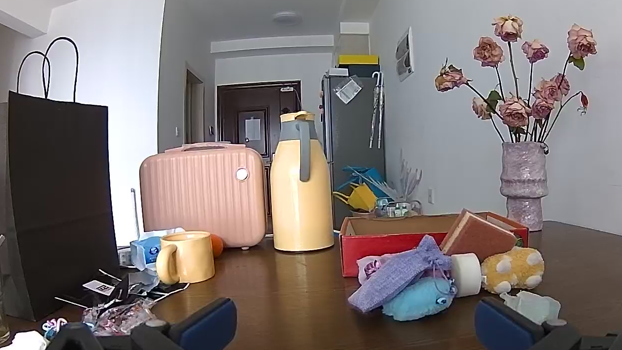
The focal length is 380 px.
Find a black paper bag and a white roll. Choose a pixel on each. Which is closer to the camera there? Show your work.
Black paper bag: at (43, 152), depth ≈ 40.4 cm
White roll: at (466, 270), depth ≈ 48.0 cm
Compare the depths: 40.4 < 48.0
Answer: black paper bag
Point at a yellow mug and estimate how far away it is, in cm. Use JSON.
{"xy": [185, 258], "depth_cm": 58.6}
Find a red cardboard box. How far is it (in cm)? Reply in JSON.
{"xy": [363, 237], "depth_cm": 61.2}
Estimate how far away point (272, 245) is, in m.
0.889
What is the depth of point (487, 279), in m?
0.494
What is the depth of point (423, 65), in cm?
231.5
